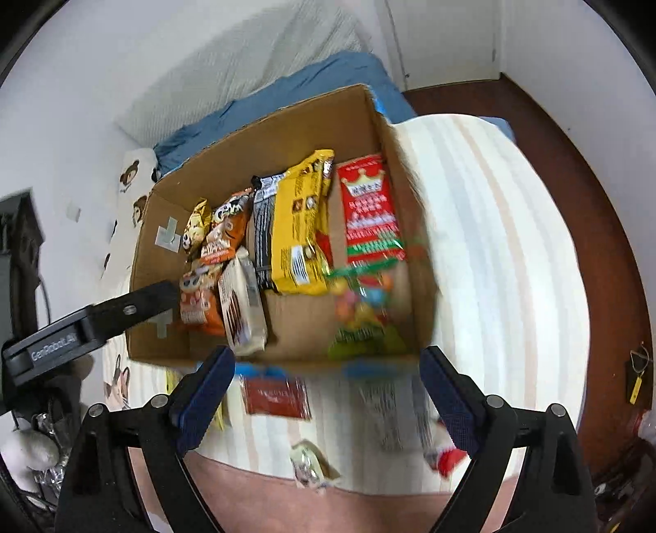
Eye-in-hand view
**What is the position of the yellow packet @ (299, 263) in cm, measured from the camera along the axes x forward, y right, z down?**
(27.3, -2.7, -1.5)

